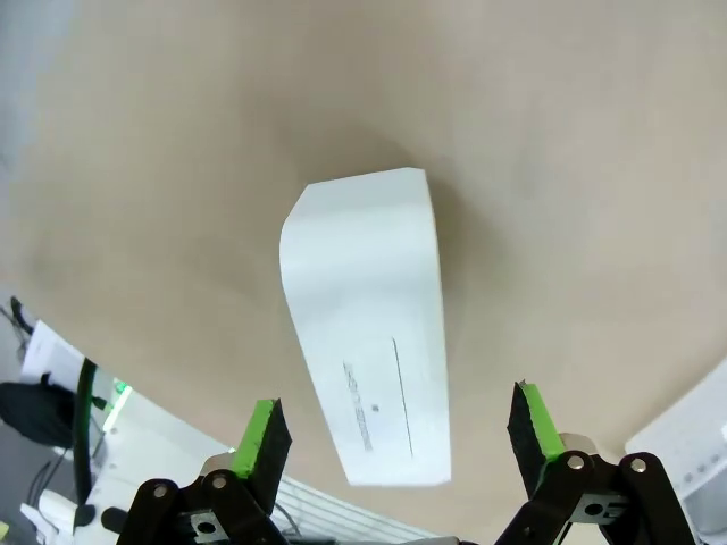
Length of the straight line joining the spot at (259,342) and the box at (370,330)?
0.117 m

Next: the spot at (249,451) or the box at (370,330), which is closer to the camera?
The spot at (249,451)

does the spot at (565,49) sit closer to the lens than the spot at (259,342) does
Yes

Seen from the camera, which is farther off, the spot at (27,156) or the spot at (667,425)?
The spot at (667,425)

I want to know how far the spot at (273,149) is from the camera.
0.175 m

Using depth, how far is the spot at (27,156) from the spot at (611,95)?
0.310 m

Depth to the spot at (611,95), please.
0.154 m

